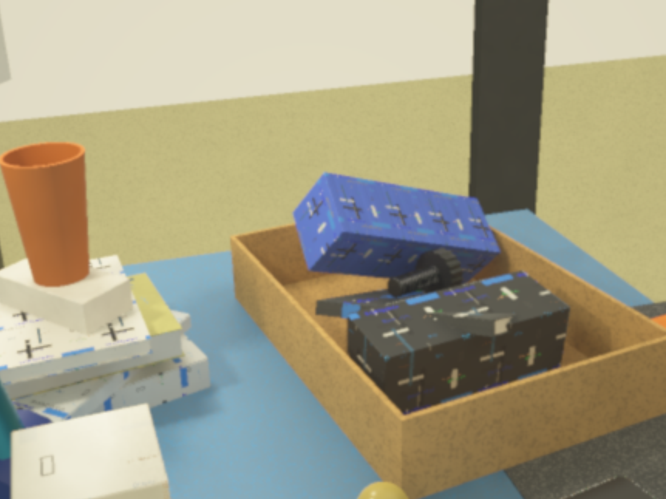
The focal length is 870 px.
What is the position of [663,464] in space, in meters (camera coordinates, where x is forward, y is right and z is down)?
(0.695, 0.259, 0.168)

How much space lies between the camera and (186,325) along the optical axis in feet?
2.785

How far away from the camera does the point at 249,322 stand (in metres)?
0.927

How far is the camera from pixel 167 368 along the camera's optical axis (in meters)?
0.790

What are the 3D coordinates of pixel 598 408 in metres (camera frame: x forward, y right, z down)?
(0.717, 0.215, 0.129)

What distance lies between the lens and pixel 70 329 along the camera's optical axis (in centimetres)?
74.2

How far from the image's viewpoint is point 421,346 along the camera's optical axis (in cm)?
72.2

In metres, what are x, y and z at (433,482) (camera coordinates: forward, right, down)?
(0.666, 0.076, 0.176)

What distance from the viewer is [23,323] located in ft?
2.475

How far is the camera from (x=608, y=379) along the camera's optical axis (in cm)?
70.9

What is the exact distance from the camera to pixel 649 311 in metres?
0.920

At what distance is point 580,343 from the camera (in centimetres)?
84.1
